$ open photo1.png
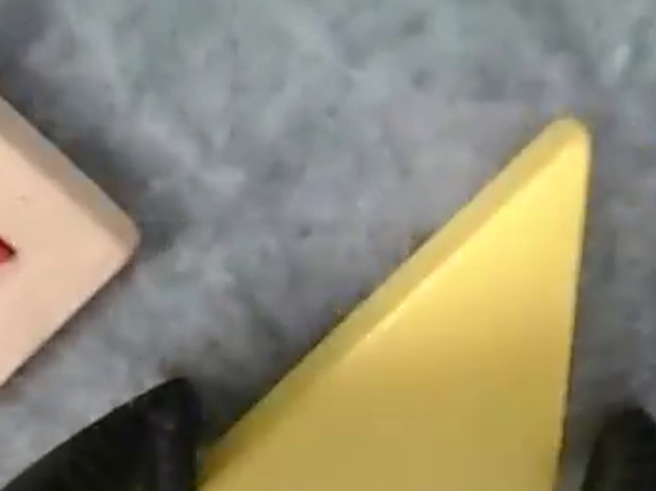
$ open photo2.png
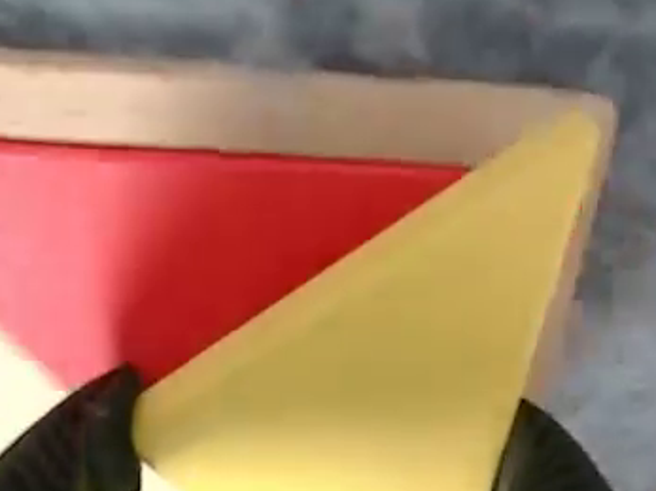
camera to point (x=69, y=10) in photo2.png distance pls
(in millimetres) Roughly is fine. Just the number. 111
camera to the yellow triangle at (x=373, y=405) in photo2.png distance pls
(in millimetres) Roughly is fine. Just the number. 105
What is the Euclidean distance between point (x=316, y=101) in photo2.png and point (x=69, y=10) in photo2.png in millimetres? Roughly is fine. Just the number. 35
